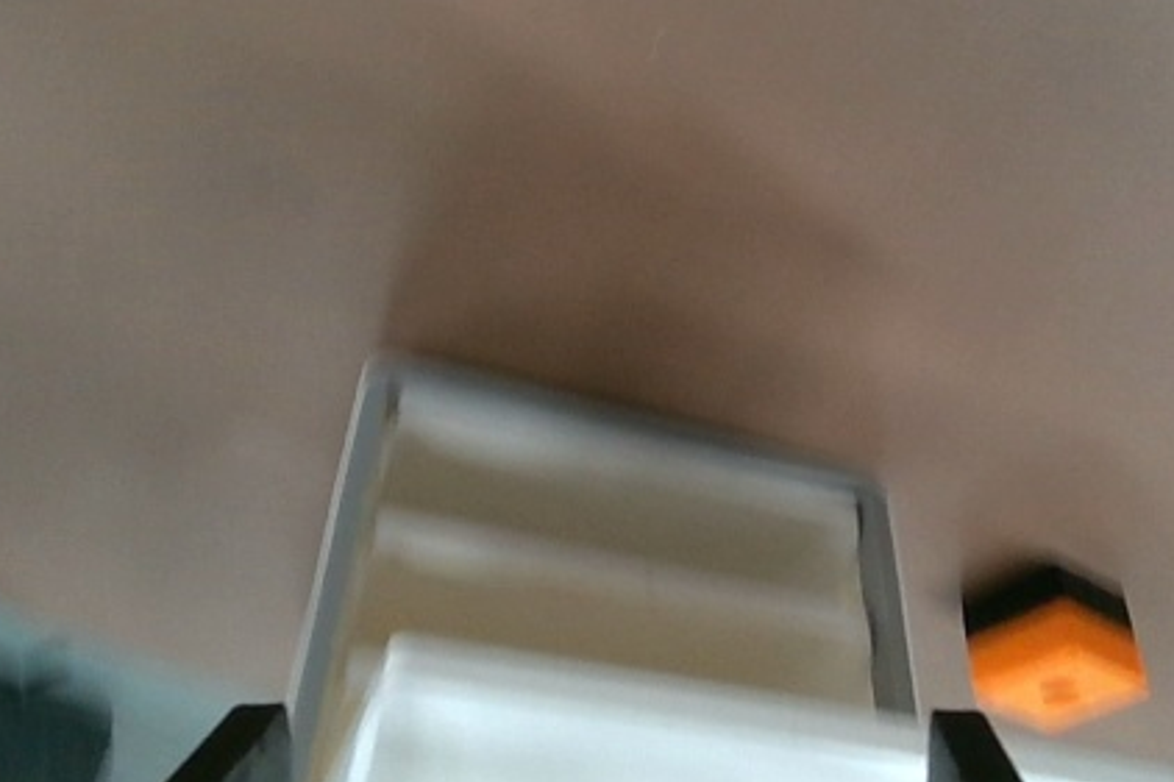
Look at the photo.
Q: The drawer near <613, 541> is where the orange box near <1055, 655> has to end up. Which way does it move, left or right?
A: left
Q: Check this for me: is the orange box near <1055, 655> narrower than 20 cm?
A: Yes.
